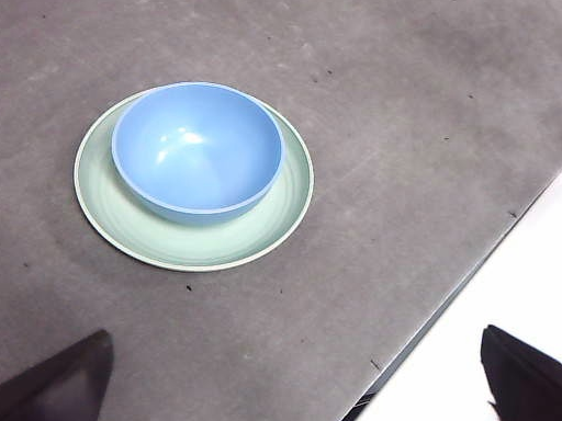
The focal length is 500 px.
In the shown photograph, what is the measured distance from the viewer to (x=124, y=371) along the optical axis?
35.7 centimetres

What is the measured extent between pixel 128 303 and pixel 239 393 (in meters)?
0.109

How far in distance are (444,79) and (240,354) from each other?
400mm

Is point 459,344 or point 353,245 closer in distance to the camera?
point 459,344

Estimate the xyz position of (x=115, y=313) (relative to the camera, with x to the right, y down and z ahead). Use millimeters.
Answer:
(-124, 78, 380)

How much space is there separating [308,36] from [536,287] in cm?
36.7

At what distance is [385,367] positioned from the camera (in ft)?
1.257

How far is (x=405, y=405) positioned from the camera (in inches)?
14.55

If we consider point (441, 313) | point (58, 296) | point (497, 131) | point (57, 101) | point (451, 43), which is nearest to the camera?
point (58, 296)

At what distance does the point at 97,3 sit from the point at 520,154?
49.2 centimetres

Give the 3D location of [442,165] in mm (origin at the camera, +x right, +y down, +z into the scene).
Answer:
(166, -47, 507)

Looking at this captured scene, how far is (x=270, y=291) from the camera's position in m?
0.406

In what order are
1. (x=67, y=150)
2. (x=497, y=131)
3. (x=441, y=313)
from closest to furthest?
1. (x=441, y=313)
2. (x=67, y=150)
3. (x=497, y=131)

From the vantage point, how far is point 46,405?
9.6 cm

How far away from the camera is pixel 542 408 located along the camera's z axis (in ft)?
0.303

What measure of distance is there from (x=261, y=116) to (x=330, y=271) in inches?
5.90

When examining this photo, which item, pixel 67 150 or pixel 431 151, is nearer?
pixel 67 150

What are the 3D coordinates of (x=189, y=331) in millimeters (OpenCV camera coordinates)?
(-69, 92, 379)

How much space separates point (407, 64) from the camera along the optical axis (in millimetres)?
587

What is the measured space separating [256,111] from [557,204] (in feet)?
1.039

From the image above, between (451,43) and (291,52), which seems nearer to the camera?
(291,52)

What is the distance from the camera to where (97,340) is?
117 mm

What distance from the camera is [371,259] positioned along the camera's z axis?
1.426 feet
